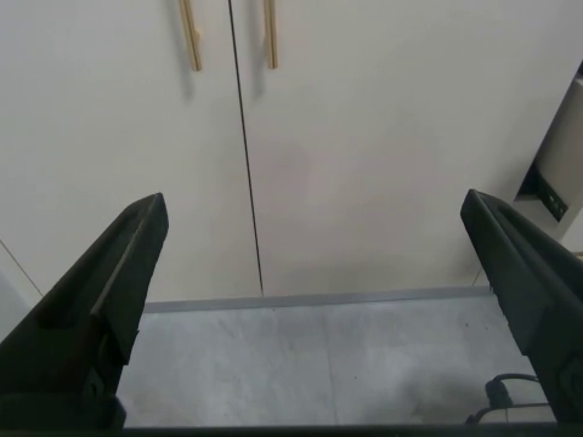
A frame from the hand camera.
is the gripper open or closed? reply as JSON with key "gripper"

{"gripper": "open"}

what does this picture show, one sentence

A gripper's view of pale cabinet doors with gold-coloured handles, standing above a grey floor.

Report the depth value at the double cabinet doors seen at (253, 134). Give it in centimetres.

48.3

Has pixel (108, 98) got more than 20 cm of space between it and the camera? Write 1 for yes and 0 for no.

1

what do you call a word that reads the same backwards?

A palindrome

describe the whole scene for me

Two dark gripper fingers reach in from the left and right edges, in front of pale cabinet doors with gold-coloured vertical handles at the top. Below the doors is a grey floor, with a black cable at the lower right. Part of a light-coloured object with a dark opening shows at the right edge.

